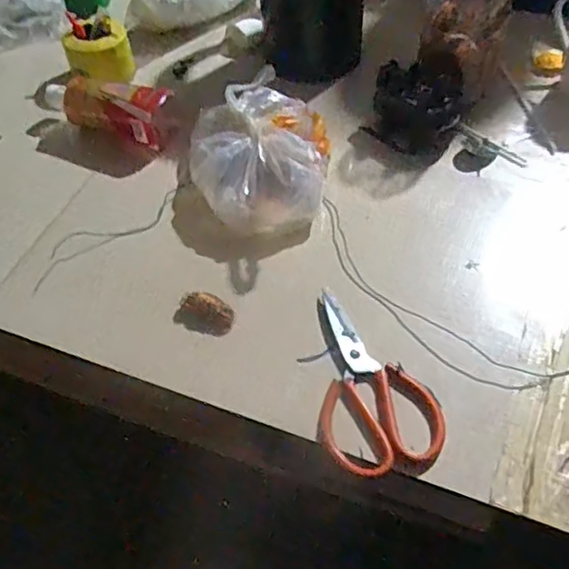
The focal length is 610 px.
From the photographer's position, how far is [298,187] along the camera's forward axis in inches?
26.11

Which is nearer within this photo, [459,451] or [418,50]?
[459,451]

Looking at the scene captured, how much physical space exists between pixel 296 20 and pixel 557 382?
59.0 cm

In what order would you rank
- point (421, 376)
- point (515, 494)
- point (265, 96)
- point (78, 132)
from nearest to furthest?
point (515, 494)
point (421, 376)
point (265, 96)
point (78, 132)

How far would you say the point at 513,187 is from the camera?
711mm

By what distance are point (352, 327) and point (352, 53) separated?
45.9cm

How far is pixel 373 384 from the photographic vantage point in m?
0.57

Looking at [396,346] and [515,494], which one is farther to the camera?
[396,346]

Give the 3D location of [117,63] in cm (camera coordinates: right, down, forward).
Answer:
(-23.1, -30.6, 84.0)

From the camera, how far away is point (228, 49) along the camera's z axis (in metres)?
0.91

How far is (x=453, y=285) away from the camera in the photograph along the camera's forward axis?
632 mm

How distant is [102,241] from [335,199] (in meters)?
0.27

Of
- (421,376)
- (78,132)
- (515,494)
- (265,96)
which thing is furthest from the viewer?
(78,132)

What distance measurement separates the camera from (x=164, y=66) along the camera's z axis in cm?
90.5

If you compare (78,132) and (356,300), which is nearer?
(356,300)

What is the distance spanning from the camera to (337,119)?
792 millimetres

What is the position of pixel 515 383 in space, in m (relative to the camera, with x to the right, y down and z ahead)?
(0.214, 0.092, 0.563)

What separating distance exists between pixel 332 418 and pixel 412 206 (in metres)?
0.28

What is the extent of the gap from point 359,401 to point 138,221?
0.34 m

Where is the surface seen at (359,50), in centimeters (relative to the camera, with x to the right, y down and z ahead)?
(10.6, -33.2, 86.4)

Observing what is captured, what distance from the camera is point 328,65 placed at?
0.87 metres

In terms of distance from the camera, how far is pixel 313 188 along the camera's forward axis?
2.204ft
